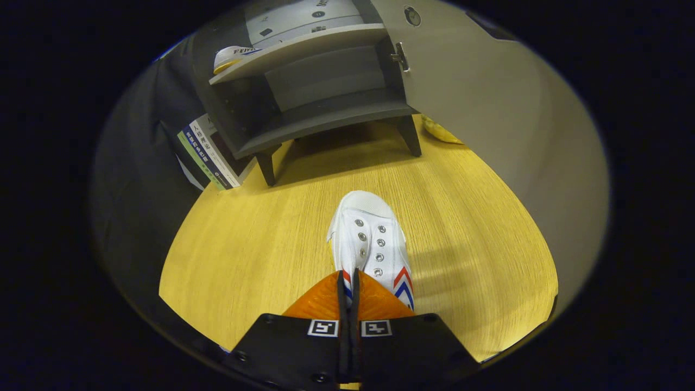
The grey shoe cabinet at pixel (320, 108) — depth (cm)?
33.7 centimetres
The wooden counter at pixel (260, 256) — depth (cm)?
25.5 centimetres
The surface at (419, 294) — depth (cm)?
16.6 centimetres
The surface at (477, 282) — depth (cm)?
15.0 centimetres
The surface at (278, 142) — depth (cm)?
27.2 centimetres
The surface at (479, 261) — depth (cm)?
16.6 centimetres
